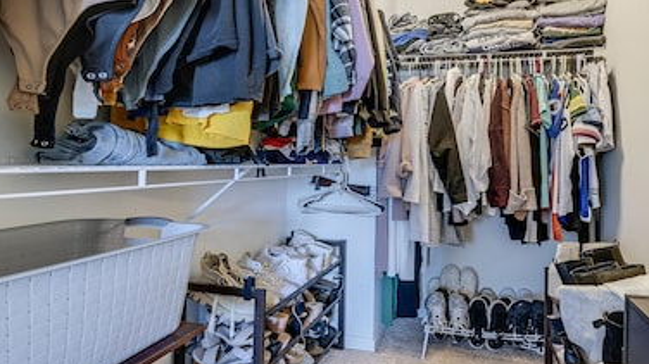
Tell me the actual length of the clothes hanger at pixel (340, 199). 0.45 m
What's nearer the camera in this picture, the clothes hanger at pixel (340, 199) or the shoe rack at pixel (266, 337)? the shoe rack
